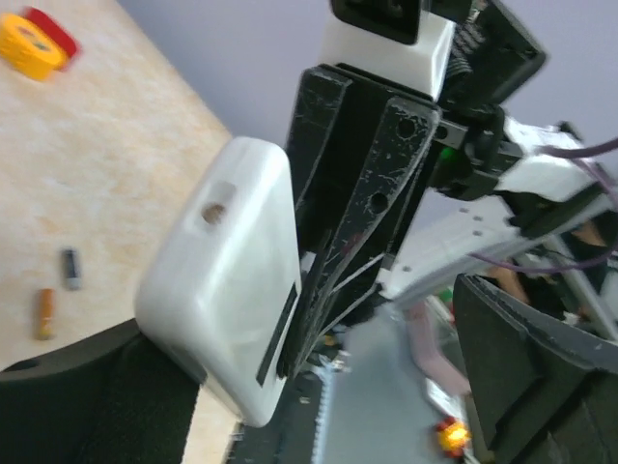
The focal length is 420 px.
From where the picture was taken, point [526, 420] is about 9.7 centimeters away.
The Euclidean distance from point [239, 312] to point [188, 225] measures 2.6 centimeters.
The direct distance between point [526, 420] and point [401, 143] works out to 11.0 centimeters.
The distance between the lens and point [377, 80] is 18.4 centimeters.
